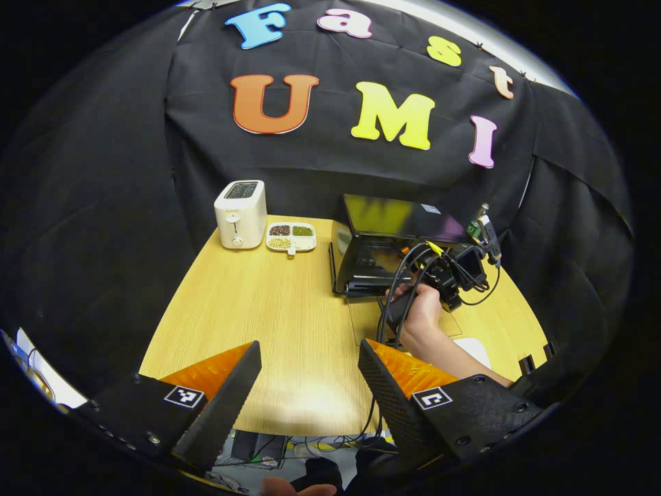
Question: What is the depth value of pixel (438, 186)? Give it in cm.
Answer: 84.1 centimeters.

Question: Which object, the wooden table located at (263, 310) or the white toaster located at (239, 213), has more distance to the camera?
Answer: The white toaster.

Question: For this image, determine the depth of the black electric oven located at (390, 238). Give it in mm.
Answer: 398 millimeters.

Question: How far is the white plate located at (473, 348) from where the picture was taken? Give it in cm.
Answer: 38.0 centimeters.

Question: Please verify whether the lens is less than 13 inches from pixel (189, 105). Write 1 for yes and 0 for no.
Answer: 0

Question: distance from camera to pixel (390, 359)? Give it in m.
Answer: 0.114 meters.

